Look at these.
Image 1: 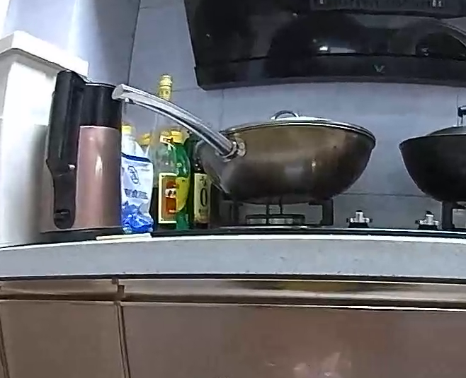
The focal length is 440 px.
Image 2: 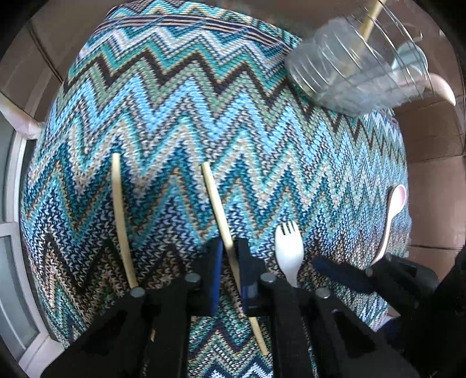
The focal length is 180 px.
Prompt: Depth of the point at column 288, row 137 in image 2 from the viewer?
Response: 0.143 m

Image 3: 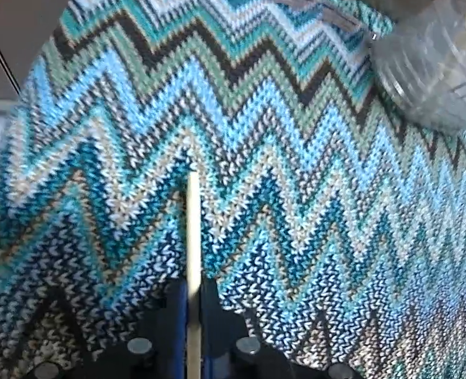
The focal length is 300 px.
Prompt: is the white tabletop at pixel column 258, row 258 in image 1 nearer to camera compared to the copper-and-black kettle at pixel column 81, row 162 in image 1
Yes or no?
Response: Yes

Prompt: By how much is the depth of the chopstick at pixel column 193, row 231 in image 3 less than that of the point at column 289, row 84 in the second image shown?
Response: 0.022 m

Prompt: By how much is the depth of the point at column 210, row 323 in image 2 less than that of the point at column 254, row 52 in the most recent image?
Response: 0.052 m

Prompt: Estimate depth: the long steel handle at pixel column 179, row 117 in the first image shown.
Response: 0.632 m

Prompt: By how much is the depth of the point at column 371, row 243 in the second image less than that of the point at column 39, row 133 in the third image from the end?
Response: 0.554 m

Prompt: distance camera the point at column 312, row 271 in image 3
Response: 0.149 m

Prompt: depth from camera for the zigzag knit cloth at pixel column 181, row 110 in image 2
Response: 0.114 m

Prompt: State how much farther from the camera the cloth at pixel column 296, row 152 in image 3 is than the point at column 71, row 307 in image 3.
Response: 0.065 m

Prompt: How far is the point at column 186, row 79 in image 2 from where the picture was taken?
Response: 0.116 m

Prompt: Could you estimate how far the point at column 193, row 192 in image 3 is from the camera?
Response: 0.131 m

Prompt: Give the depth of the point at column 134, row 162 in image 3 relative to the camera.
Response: 0.125 m

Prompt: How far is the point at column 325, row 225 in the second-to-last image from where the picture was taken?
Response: 0.155 m

